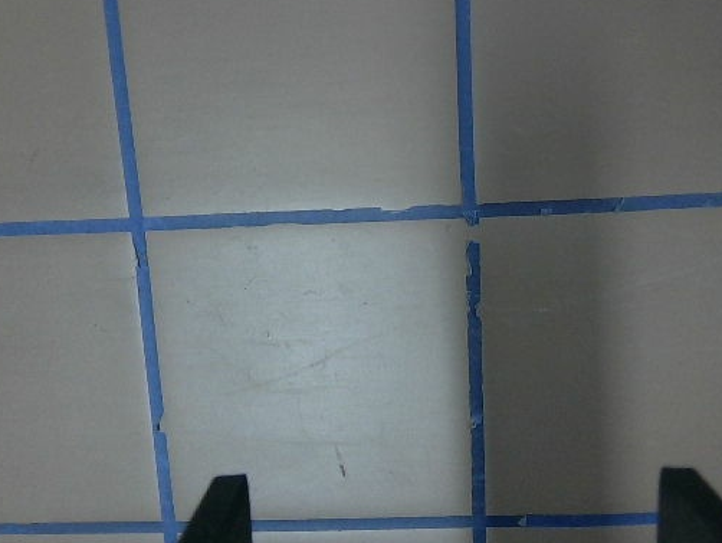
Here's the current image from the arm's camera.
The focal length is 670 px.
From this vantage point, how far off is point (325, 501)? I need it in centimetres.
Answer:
approx. 52.7 centimetres
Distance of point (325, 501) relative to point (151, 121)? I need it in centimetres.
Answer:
approx. 31.4 centimetres
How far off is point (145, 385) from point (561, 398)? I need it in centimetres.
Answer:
approx. 31.4 centimetres
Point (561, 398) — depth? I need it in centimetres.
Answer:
approx. 49.1 centimetres
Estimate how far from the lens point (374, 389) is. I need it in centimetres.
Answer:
approx. 50.4 centimetres
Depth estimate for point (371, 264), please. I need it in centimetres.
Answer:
approx. 48.5 centimetres
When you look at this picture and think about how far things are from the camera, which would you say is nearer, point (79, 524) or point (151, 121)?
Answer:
point (151, 121)
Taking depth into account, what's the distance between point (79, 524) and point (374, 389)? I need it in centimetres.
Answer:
approx. 26.4 centimetres
